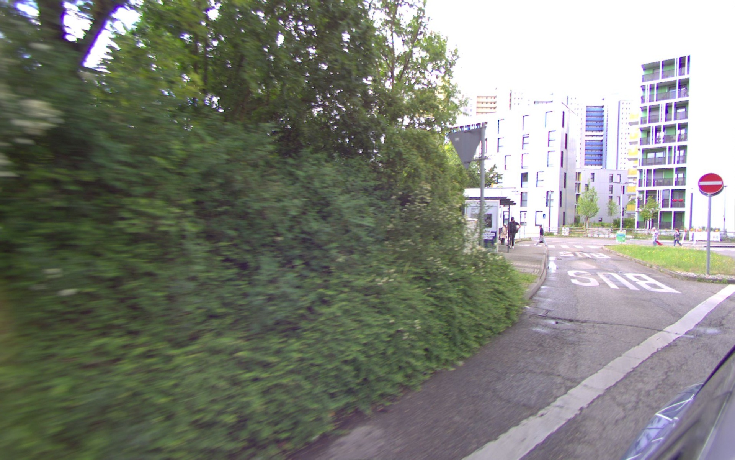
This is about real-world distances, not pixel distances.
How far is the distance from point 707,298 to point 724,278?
3.95 meters

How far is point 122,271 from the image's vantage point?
2543 millimetres

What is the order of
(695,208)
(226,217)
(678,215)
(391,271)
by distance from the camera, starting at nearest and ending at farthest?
(226,217) → (391,271) → (695,208) → (678,215)

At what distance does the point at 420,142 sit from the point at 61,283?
257 inches

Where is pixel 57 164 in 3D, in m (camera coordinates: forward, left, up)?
(2.46, 1.98, 0.38)

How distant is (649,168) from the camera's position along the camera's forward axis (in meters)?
51.9

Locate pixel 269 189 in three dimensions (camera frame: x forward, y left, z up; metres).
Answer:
(4.01, 0.99, 0.37)

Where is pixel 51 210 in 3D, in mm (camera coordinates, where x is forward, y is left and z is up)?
(2364, 1933, 89)

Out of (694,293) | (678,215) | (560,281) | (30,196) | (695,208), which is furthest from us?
(678,215)

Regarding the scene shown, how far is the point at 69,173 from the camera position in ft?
7.77

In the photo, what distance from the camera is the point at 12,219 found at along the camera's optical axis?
6.99 ft

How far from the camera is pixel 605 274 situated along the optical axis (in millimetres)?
11620

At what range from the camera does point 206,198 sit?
337 cm

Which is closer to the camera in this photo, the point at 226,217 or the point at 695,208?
the point at 226,217

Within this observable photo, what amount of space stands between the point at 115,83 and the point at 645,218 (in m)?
66.5

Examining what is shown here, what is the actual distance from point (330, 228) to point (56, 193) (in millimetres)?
2244

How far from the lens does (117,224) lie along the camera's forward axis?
2685 mm

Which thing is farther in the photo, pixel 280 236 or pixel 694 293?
pixel 694 293

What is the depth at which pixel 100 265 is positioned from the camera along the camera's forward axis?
239cm

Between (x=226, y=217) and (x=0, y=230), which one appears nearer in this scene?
(x=0, y=230)

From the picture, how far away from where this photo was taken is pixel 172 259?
2.92 meters

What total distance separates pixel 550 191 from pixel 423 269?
57.4 m

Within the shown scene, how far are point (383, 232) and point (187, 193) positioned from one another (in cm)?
265
